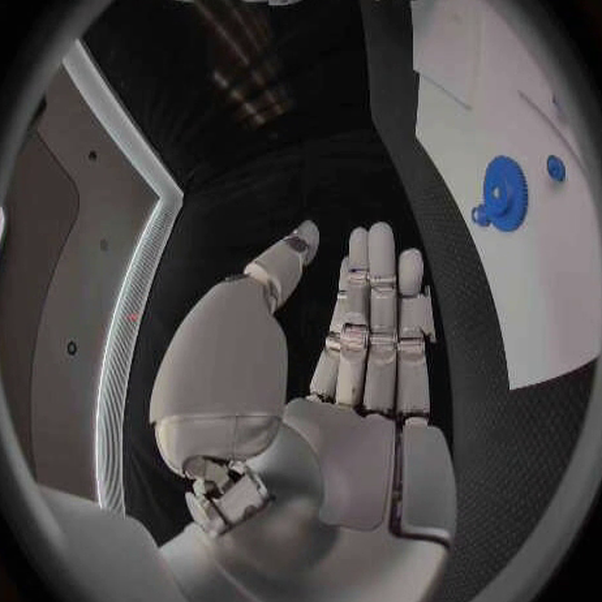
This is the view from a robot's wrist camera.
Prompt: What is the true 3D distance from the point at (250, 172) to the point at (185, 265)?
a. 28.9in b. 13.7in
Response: a

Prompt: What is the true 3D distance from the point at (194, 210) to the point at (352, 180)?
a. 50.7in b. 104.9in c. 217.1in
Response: a

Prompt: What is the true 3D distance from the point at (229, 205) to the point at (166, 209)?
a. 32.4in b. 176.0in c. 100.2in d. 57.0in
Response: a

